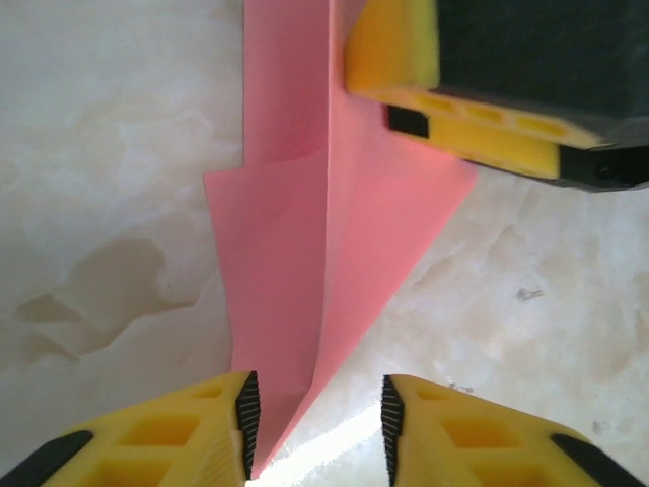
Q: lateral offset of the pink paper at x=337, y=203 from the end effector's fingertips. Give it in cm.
Right 0.6 cm
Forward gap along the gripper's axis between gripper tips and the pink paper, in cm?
6.5 cm
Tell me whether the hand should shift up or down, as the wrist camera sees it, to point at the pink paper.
Up
